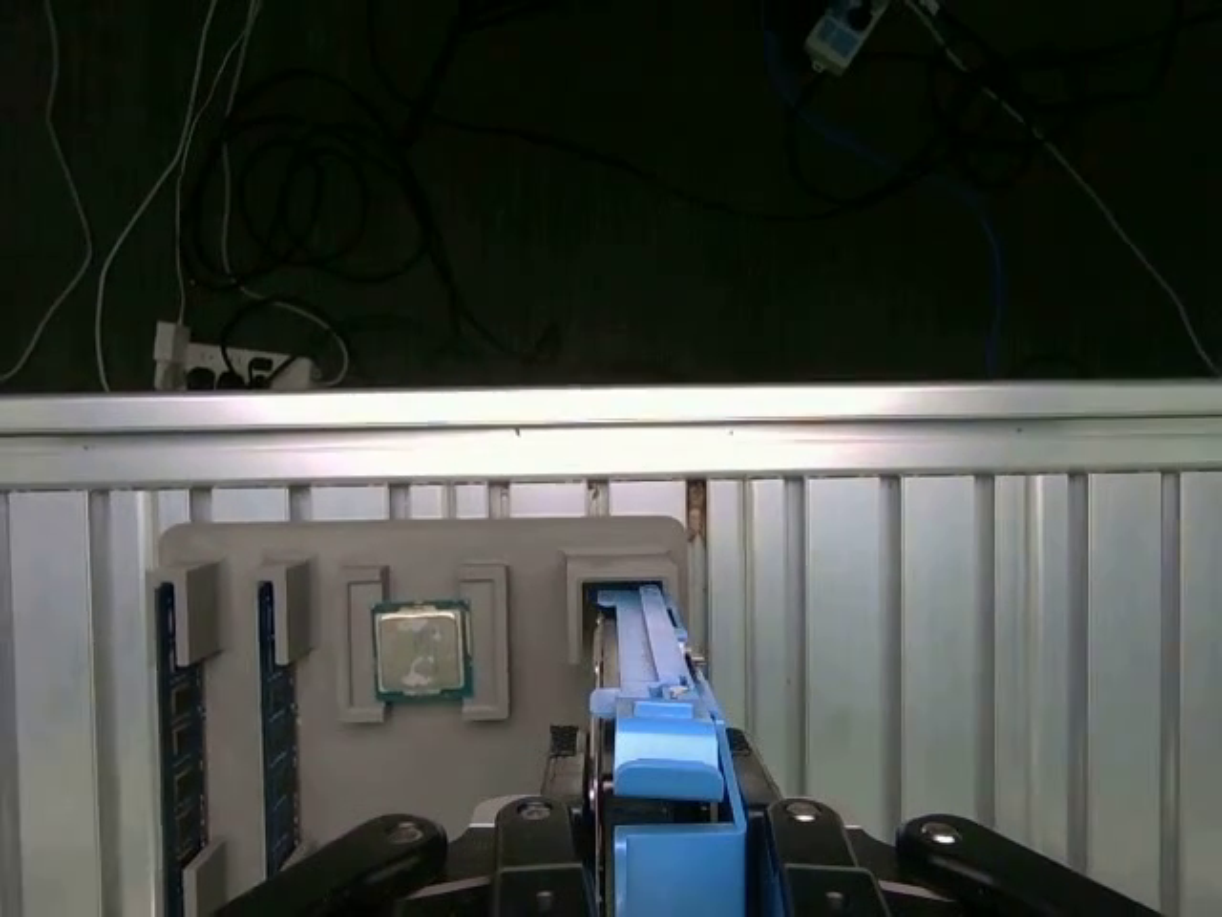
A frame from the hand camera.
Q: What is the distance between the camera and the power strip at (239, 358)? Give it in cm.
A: Approximately 112.5 cm
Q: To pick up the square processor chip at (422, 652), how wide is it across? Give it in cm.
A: Approximately 3.6 cm
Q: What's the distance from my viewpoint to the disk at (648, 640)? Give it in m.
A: Approximately 0.202 m
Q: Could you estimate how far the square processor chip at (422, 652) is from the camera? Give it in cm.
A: Approximately 28.5 cm
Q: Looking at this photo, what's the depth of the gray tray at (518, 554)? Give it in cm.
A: Approximately 29.8 cm
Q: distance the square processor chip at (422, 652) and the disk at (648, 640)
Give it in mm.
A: Approximately 119 mm
